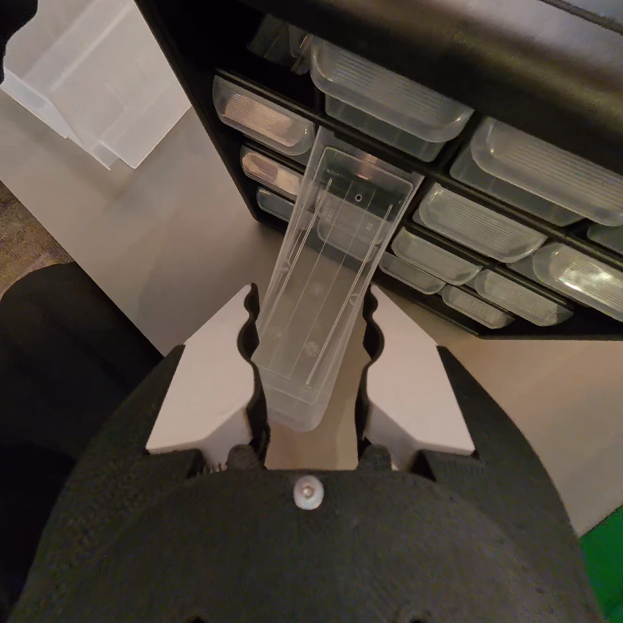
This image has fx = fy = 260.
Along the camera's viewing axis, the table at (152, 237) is two hundred eighty-two millimetres out.
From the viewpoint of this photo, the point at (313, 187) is one hundred forty millimetres away.
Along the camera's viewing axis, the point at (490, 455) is sixty millimetres out.
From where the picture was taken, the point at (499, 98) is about sixty-seven millimetres away.
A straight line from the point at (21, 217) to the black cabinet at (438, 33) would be one thousand five hundred two millimetres long.
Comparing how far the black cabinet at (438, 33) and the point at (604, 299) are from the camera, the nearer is the black cabinet at (438, 33).
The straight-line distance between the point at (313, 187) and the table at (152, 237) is two hundred twenty-five millimetres.
